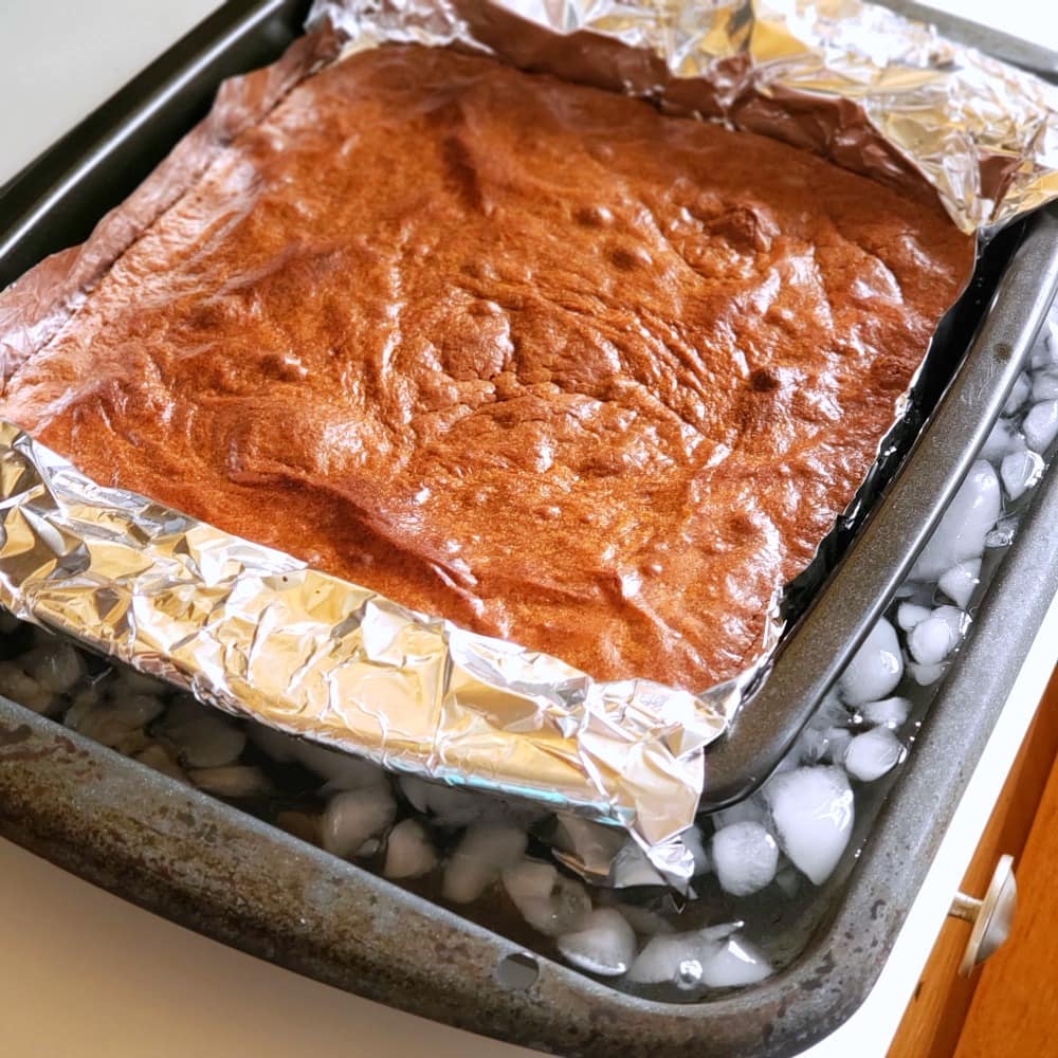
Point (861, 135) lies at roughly 61.1 centimeters from the camera.
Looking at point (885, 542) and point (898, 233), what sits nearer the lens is point (885, 542).
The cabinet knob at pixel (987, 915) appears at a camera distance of 49.5 centimeters.
